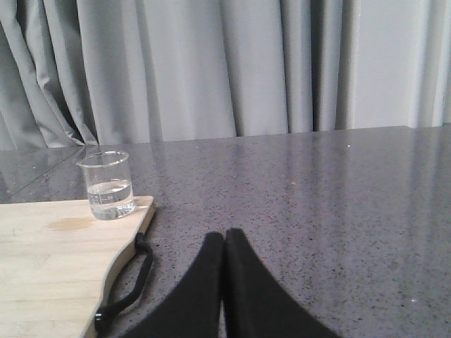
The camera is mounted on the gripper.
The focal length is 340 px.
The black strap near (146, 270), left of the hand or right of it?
left
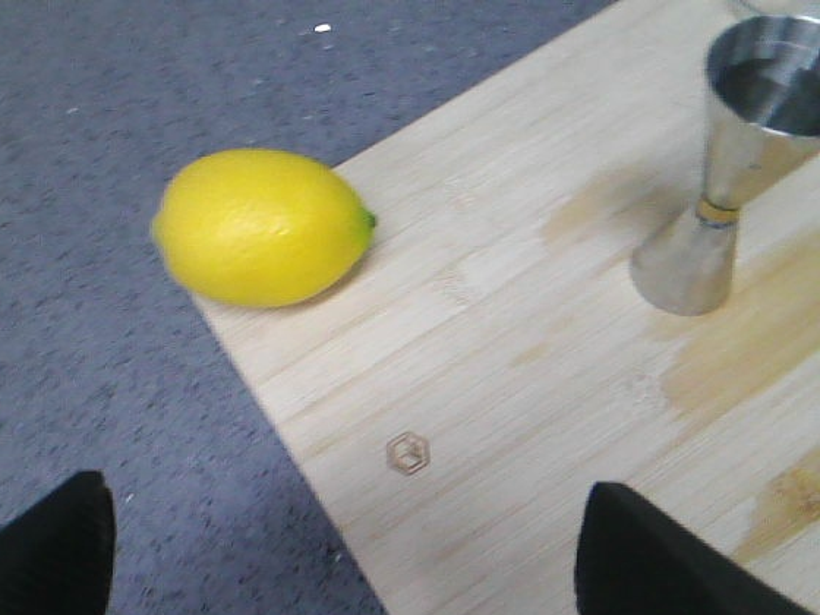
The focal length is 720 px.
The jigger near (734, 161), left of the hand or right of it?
right
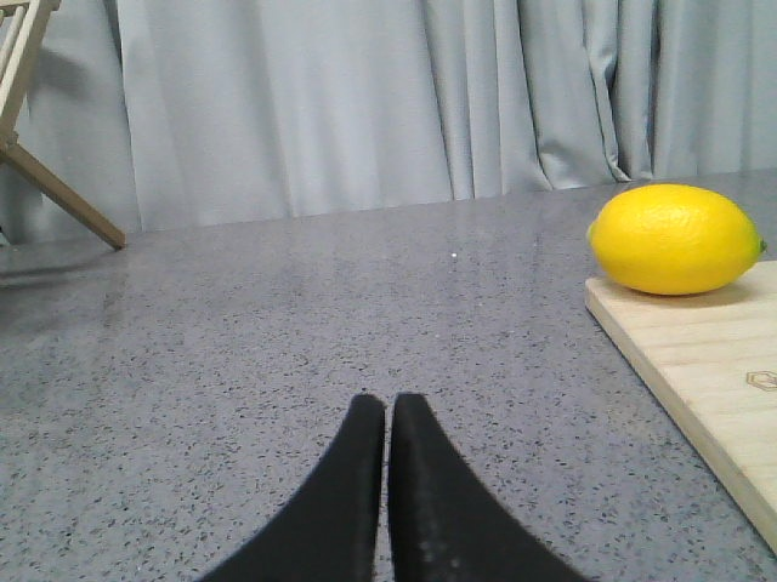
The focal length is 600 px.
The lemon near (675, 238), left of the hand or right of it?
right
